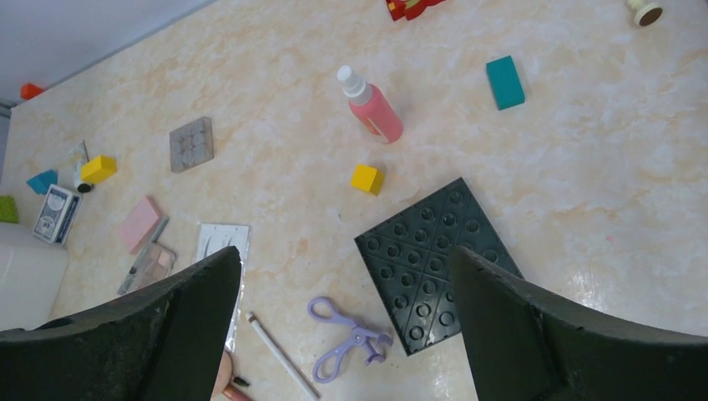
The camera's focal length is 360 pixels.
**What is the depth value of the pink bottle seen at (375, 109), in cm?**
33.6 centimetres

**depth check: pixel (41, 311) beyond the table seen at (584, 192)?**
Yes

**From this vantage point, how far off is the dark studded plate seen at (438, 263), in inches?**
13.9 inches

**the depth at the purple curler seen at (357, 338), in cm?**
36.0 centimetres

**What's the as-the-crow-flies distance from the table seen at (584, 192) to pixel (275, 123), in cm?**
36.1 centimetres

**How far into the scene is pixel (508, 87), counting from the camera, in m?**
0.356 metres

